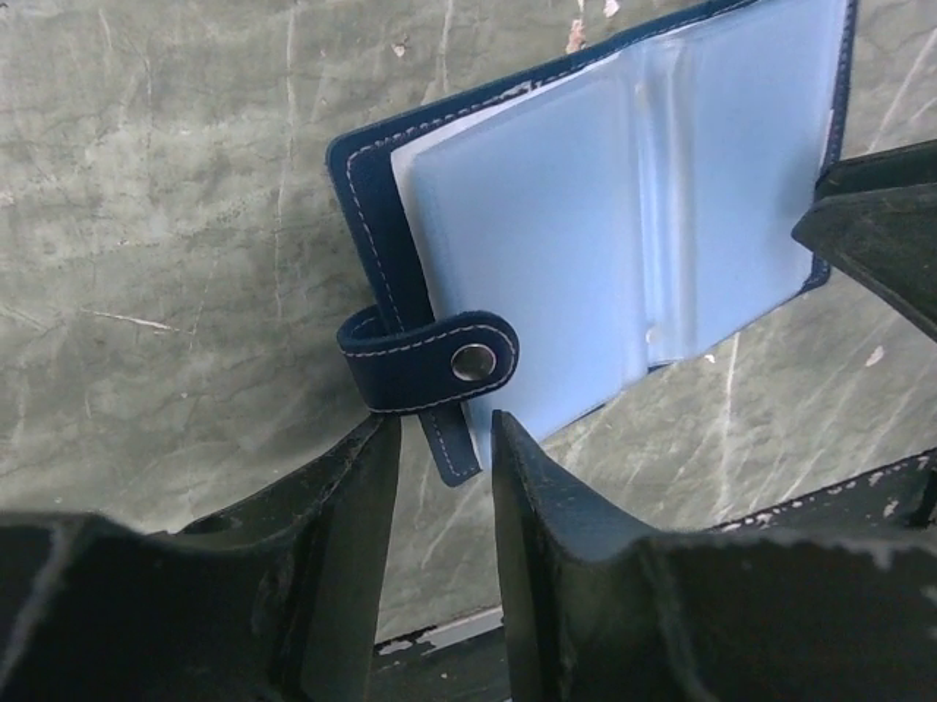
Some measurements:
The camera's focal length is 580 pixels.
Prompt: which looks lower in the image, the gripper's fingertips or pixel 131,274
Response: The gripper's fingertips

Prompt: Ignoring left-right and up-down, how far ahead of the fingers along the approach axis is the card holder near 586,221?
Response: 3.2 centimeters

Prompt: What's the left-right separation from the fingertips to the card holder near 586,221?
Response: Right 2.7 centimeters

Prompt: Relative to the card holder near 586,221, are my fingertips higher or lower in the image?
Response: Lower

